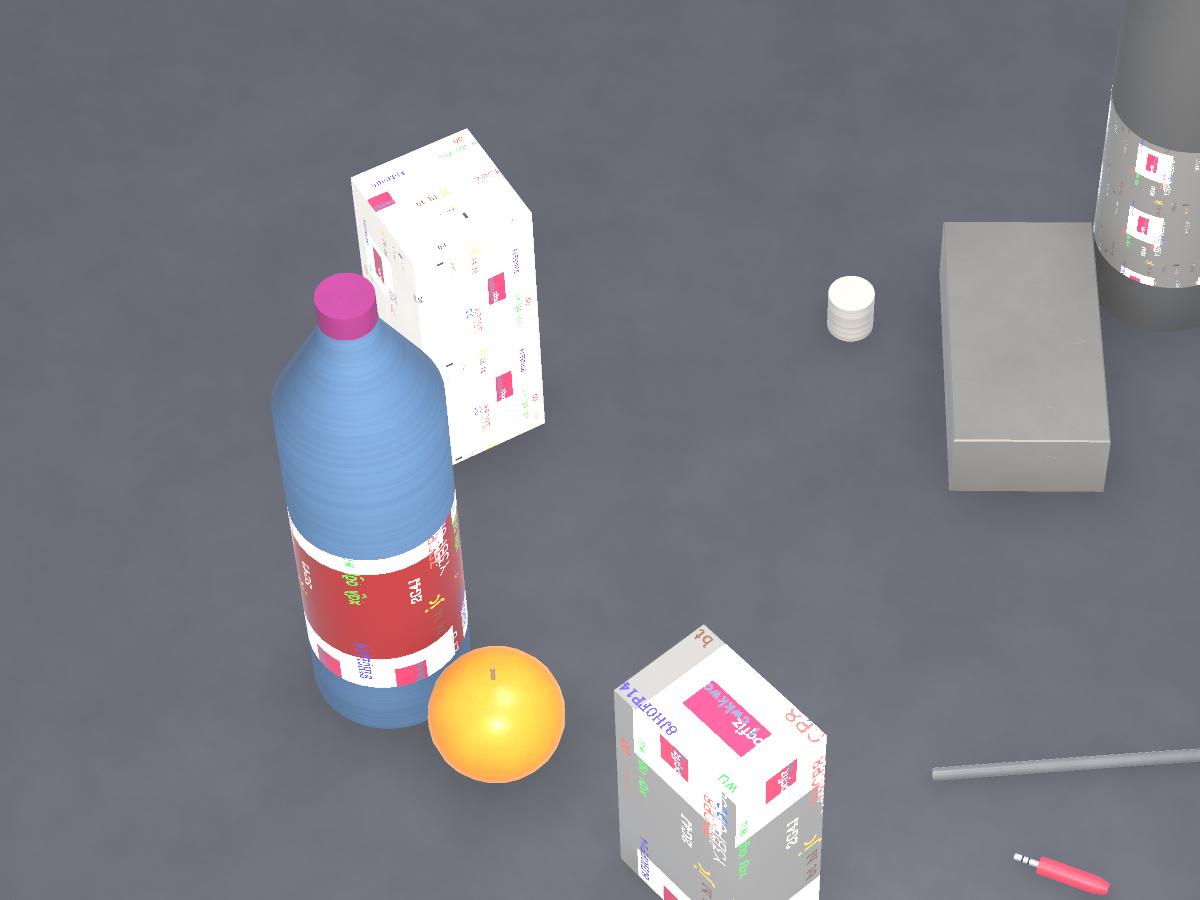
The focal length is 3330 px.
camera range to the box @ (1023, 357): 6.3 ft.
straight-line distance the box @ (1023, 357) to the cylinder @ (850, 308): 0.4 ft.
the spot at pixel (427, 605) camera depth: 5.8 ft.
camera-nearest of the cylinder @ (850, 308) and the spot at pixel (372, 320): The spot at pixel (372, 320).
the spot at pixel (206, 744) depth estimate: 6.0 ft.
